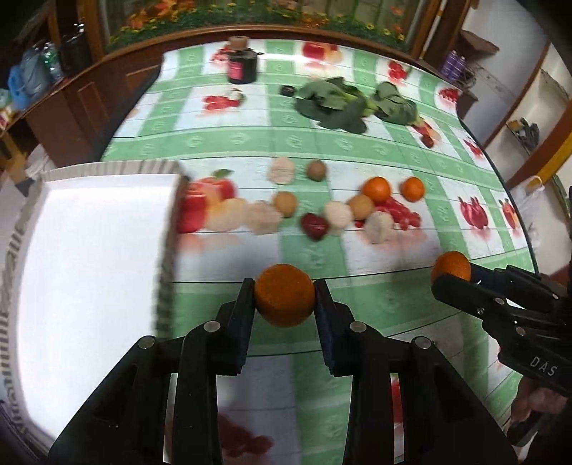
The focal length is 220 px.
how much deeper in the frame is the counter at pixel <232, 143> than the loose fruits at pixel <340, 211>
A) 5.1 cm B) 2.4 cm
A) 5.1 cm
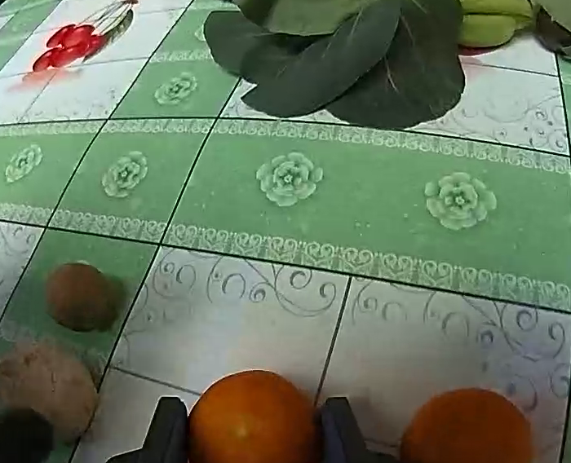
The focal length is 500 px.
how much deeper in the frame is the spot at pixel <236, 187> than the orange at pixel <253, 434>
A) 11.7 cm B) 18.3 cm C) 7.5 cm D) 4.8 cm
C) 7.5 cm
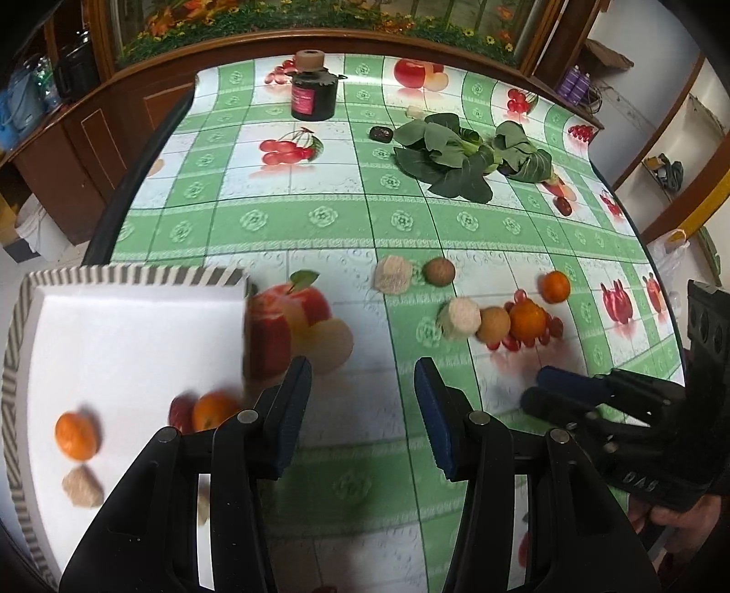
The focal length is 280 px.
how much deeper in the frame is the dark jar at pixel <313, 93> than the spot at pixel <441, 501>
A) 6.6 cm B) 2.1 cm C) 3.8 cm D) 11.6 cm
D) 11.6 cm
